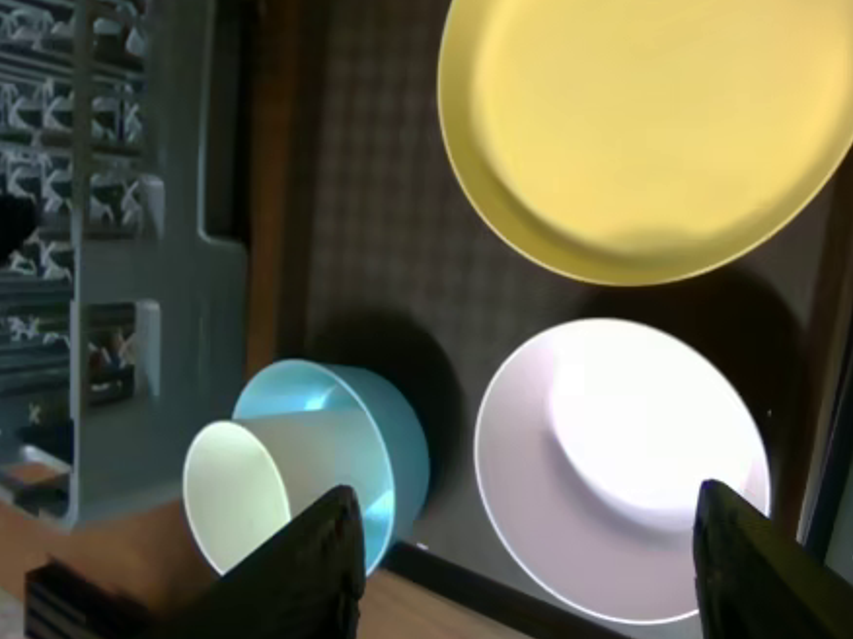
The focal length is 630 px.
Give me the fingertip distance to the yellow plate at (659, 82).
A: 8.9 inches
B: 2.7 inches
C: 4.9 inches
D: 1.5 inches
A
how far is the light blue bowl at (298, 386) in front of gripper along the direction its pointing
A: 16.7 inches
B: 32.9 inches
C: 8.5 inches
D: 4.3 inches
C
Is the gripper currently to the right of the light blue bowl, so that it must move left?
A: No
B: Yes
B
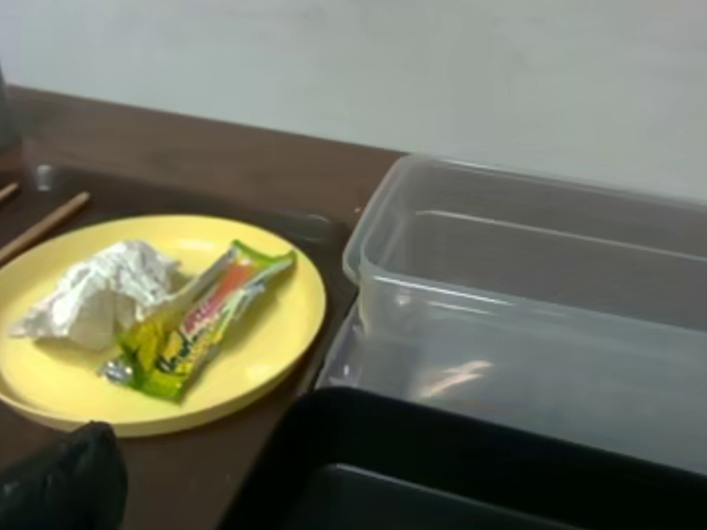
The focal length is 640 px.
Give me the fingertip distance to the snack wrapper at (176, 341).
A: 10.6 inches
B: 6.2 inches
C: 3.7 inches
A
how far is the yellow plate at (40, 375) in front of gripper along the direction its pointing
A: 11.7 inches
B: 7.4 inches
B
Is the gripper currently to the right of the yellow plate, so that it must move left?
A: No
B: Yes
B
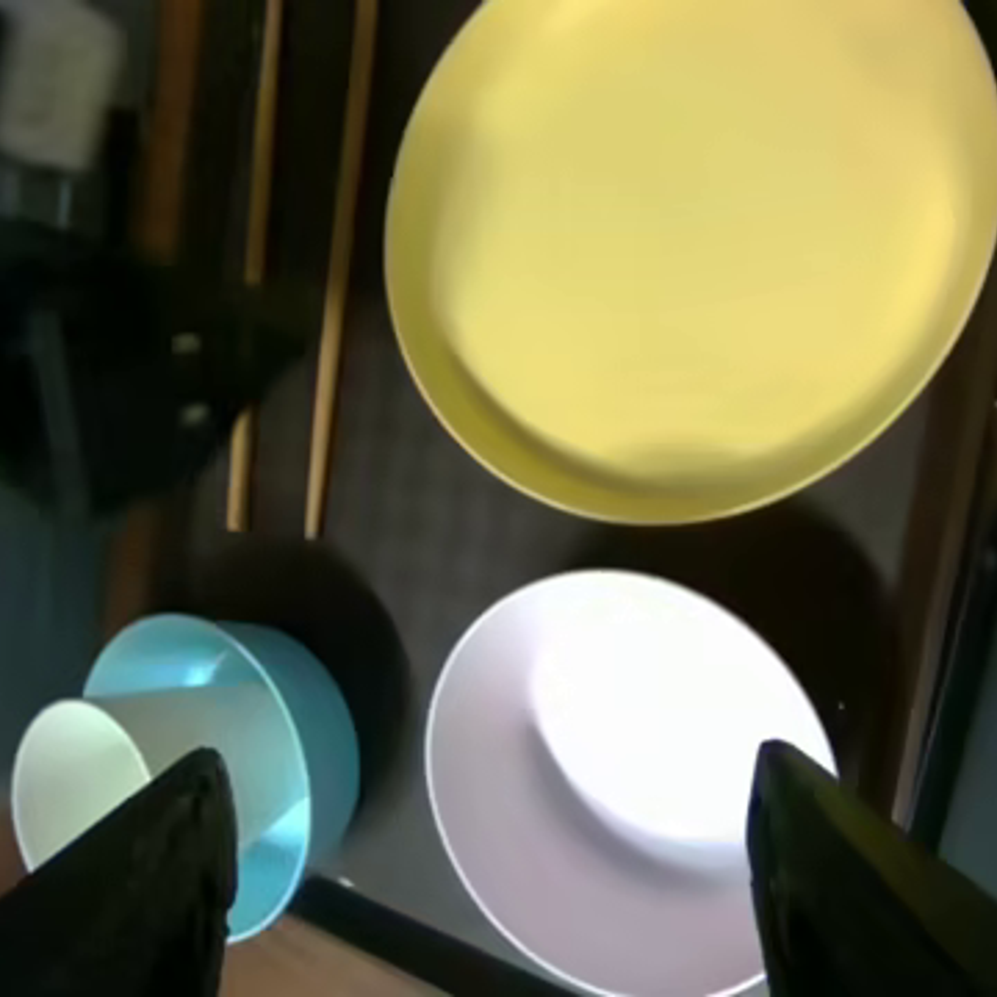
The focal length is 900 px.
Give me the fingertip distance to the light blue bowl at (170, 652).
A: 46.3 inches
B: 10.8 inches
C: 95.9 inches
D: 22.4 inches
B
how far is the yellow plate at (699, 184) in front of gripper along the direction its pointing
A: 14.7 inches
B: 8.6 inches
B
Is the gripper currently to the right of the yellow plate, so that it must move left?
A: Yes
B: No
B
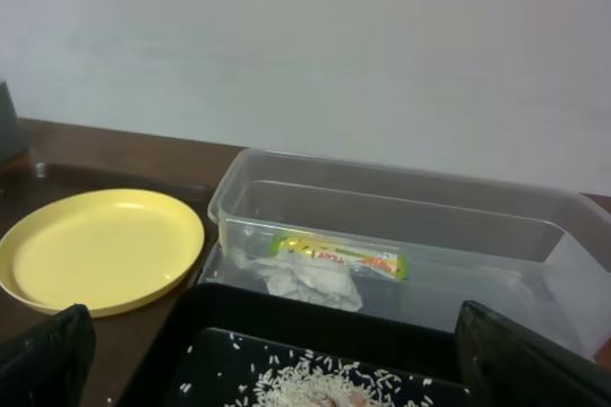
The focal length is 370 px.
Give me the fingertip distance to the yellow plate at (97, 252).
A: 12.3 inches
B: 23.5 inches
C: 84.8 inches
D: 44.6 inches
A
